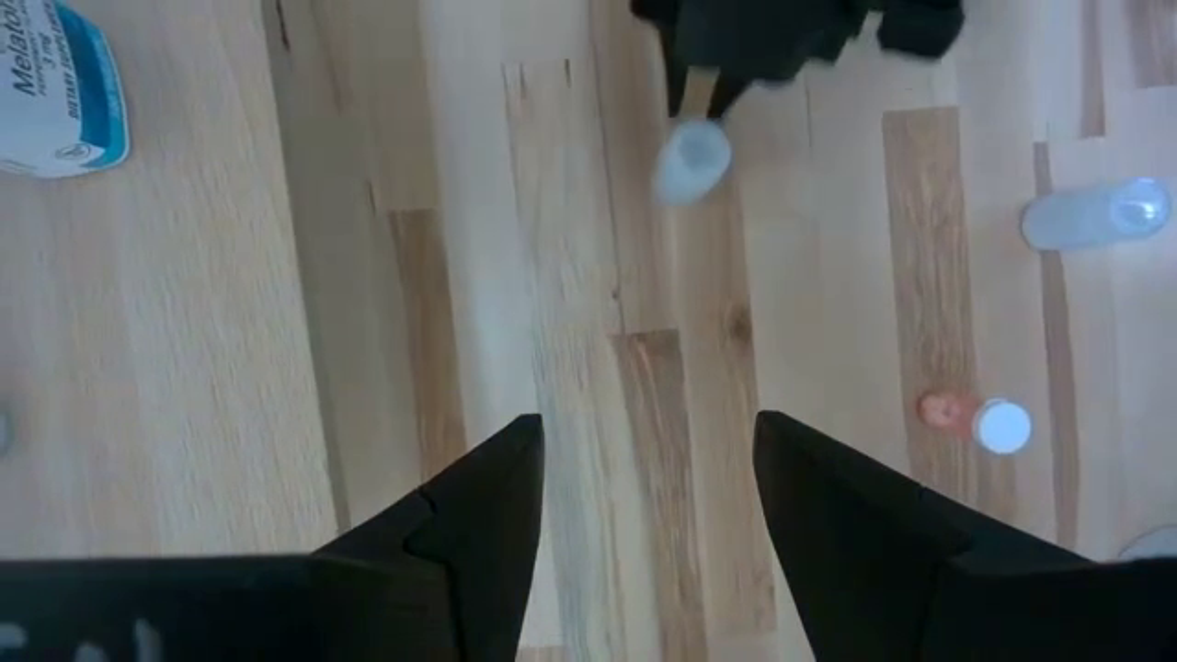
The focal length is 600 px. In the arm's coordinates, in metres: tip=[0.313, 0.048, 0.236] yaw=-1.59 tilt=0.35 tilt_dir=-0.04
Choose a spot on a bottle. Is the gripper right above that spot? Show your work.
Bottle: pixel (1093, 217)
Spot straight below the gripper: (610, 369)
Offset right in the image: about 0.250 m
Offset up in the image: about 0.081 m
Image right, in the arm's axes = (cos(yaw), sin(yaw)) = (cos(-1.59), sin(-1.59)) = (-0.019, -1.000)
Image up, in the arm's axes = (-sin(yaw), cos(yaw)) = (1.000, -0.019)
Move = offset right * image right + offset up * image up = 0.250 * (-0.019, -1.000) + 0.081 * (1.000, -0.019) = (0.076, -0.252) m
Goal = tip + move = (0.313, 0.048) + (0.076, -0.252) = (0.389, -0.204) m
Distance to move = sqrt(0.076^2 + (-0.252)^2) = 0.263 m
Lined up (within 0.02 m)? 0.263 >= 0.02, so no
